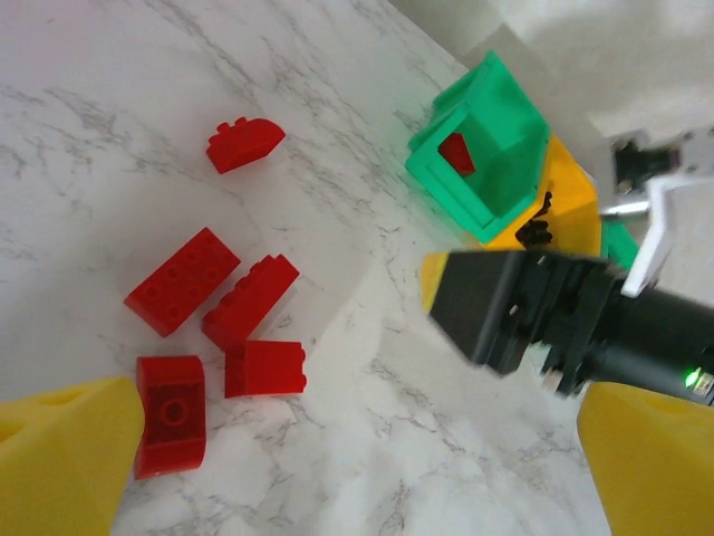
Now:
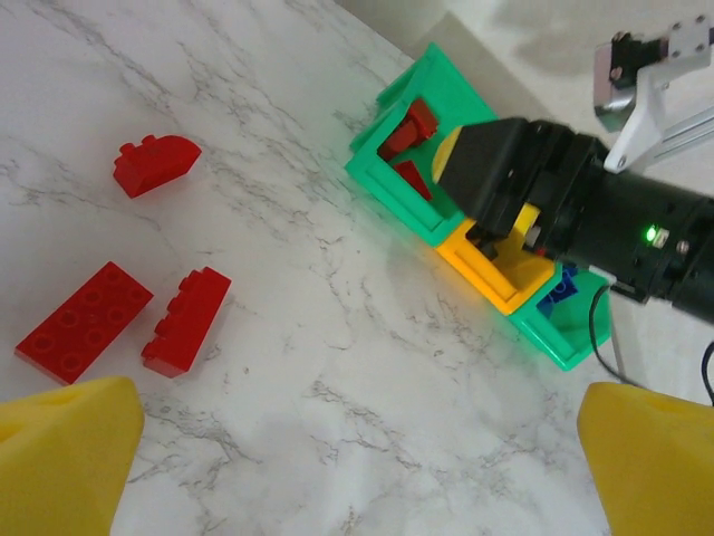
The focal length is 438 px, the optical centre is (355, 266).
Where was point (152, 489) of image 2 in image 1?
[231, 438]
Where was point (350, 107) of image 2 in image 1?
[409, 108]
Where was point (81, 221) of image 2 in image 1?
[179, 191]
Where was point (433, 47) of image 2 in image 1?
[491, 55]
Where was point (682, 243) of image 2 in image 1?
moved
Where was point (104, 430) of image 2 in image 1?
on the gripper
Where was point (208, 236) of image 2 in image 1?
[283, 214]
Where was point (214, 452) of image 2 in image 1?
[284, 412]
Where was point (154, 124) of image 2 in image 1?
[241, 109]
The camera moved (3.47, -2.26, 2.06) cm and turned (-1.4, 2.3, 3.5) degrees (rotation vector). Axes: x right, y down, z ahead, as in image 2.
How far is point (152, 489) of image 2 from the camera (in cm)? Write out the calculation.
Match in image 1: (231, 438)
Lens distortion: small
Corrected for the turn = (231, 438) rotated by (1.4, -2.3, -3.5) degrees = (224, 435)
Shift in x = 224 − 152 = 72 px
Pixels from centre = 224 − 355 = -131 px
Depth = (focal length × move right − pixels from centre × move ahead) / shift = (438 × 3.47 − (-131) × 2.06) / 72 = (1519.86 − (-269.86)) / 72 = 1789.72 / 72 = 24.9 cm
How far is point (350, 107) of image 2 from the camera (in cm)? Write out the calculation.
Match in image 1: (409, 108)
Lens distortion: small
Corrected for the turn = (409, 108) rotated by (1.4, -2.3, -3.5) degrees = (382, 94)
Shift in x = 382 − 350 = 32 px
Pixels from centre = 382 − 355 = 27 px
Depth = (focal length × move right − pixels from centre × move ahead) / shift = (438 × 3.47 − 27 × 2.06) / 32 = (1519.86 − 55.62) / 32 = 1464.24 / 32 = 45.8 cm
